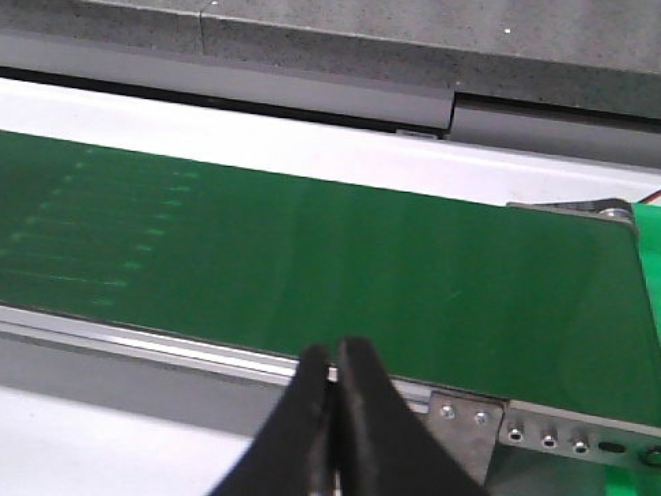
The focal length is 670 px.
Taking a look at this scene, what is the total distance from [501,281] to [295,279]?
113 millimetres

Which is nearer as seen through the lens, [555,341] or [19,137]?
[555,341]

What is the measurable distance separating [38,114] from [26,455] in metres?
0.359

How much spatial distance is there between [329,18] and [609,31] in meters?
0.244

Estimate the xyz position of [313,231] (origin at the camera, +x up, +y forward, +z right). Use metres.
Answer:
(0.010, 0.396, -0.010)

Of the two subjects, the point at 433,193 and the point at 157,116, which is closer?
the point at 433,193

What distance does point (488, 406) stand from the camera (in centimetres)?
31.4

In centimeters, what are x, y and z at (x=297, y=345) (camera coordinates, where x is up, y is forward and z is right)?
(-4.8, 33.3, -1.6)

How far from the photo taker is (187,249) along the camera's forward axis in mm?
380

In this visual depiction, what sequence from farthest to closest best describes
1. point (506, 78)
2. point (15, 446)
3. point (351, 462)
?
point (506, 78) > point (15, 446) > point (351, 462)

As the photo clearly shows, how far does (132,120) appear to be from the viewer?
2.017 feet

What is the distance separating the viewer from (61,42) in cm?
61.4

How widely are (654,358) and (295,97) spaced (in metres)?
0.390

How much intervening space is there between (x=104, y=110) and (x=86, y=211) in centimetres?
25.7

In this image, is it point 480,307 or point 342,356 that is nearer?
point 342,356

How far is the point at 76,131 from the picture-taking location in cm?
59.8

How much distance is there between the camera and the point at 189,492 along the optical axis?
35.1cm

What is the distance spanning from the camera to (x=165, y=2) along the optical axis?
1.912 ft

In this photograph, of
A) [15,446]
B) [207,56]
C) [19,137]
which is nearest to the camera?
[15,446]

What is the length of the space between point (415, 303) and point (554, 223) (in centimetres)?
11.6

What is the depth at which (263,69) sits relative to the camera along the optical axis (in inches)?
23.62

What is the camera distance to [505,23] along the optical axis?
22.94 inches

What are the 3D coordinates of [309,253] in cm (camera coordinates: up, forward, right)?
(-0.3, 38.2, -1.2)
